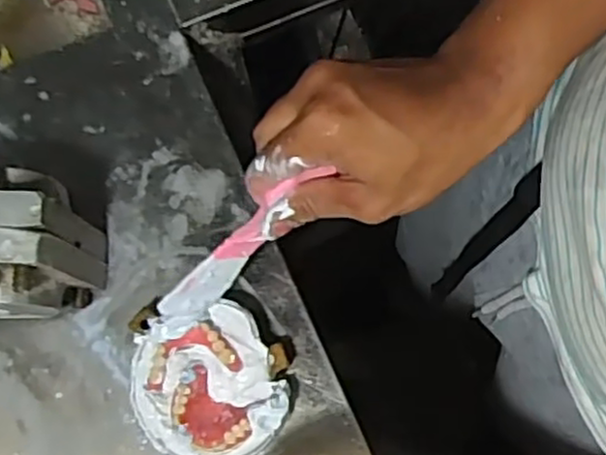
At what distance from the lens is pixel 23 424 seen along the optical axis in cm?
48.3

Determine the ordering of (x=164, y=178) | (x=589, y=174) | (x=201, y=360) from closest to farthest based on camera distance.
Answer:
(x=589, y=174) < (x=201, y=360) < (x=164, y=178)

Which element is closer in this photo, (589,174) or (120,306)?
(589,174)

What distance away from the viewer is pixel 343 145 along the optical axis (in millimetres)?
350

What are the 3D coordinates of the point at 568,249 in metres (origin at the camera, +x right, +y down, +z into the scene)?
(0.136, 0.011, 0.360)

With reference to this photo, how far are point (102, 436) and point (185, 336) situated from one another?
91 millimetres

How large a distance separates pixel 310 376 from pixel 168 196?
0.161m

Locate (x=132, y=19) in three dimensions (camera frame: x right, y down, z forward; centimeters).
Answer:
(-12.3, -14.9, 55.4)

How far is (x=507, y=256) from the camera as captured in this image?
0.498 meters

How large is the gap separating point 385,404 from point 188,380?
864mm

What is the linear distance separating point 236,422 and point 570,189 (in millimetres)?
244

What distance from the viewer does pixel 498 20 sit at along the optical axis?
0.361m

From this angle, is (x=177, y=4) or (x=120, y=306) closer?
(x=120, y=306)

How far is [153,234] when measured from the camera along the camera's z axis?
0.513 metres

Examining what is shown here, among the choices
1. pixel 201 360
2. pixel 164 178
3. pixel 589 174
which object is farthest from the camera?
pixel 164 178

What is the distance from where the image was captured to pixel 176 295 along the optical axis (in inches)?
17.66

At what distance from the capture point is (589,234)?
0.336m

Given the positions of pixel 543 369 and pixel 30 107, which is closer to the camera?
pixel 543 369

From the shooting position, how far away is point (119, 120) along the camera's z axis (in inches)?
21.01

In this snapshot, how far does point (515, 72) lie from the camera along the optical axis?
14.10 inches

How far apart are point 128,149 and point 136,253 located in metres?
0.075

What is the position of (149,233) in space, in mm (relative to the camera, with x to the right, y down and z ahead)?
(-106, 6, 513)

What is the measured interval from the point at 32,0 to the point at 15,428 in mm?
583
